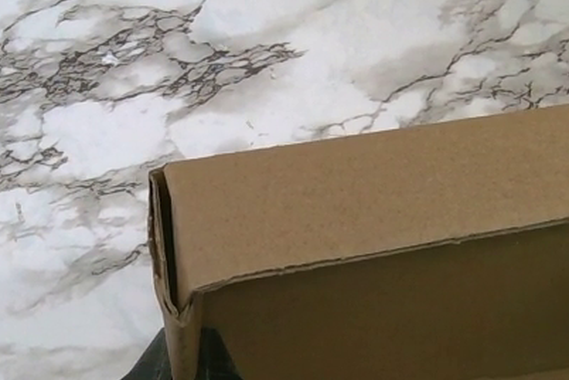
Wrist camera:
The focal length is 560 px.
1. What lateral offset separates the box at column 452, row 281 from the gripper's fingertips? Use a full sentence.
The lateral offset of the box at column 452, row 281 from the gripper fingertips is 76mm to the right.
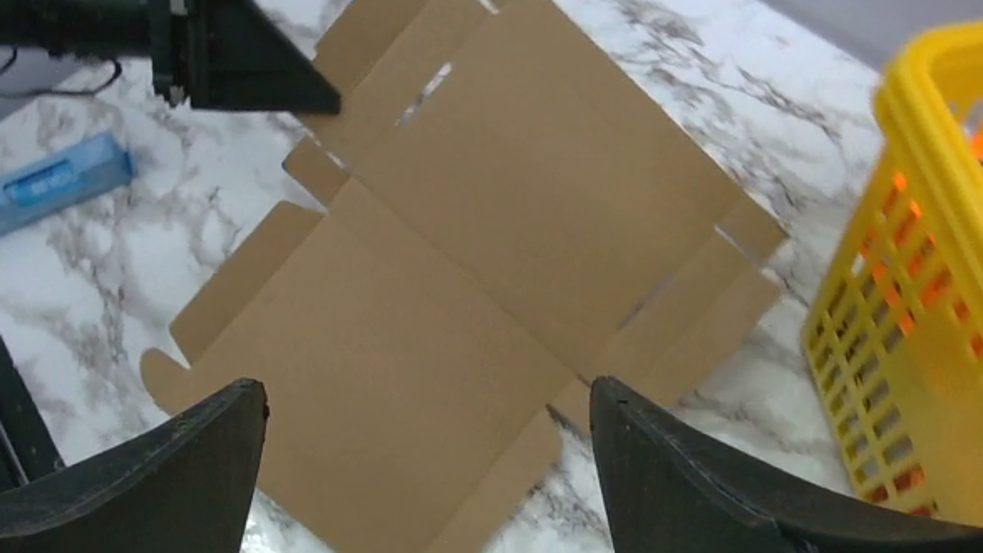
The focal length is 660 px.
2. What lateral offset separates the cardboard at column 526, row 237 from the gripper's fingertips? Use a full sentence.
The lateral offset of the cardboard at column 526, row 237 from the gripper fingertips is 54mm to the right.
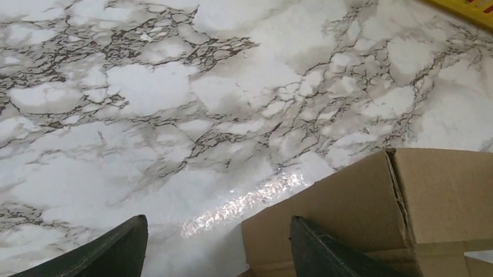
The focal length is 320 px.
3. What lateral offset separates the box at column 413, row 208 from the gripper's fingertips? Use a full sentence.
The lateral offset of the box at column 413, row 208 from the gripper fingertips is 59mm to the right.
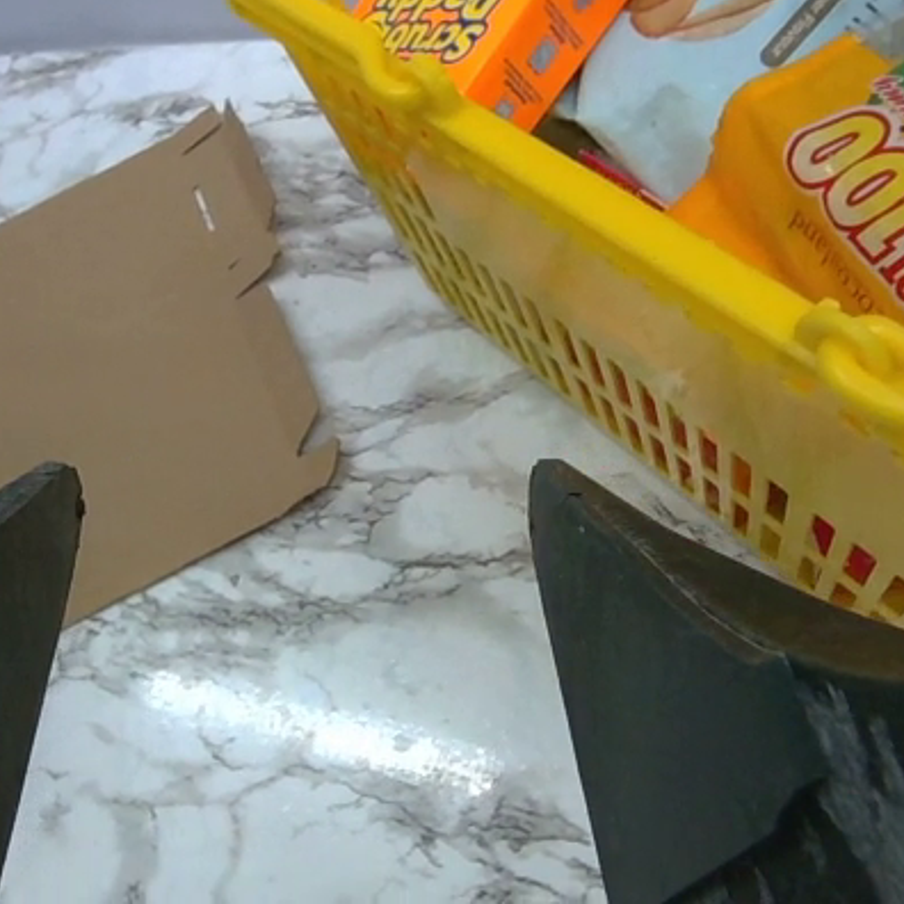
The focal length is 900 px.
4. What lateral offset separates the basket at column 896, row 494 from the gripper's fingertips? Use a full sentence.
The lateral offset of the basket at column 896, row 494 from the gripper fingertips is 157mm to the right.
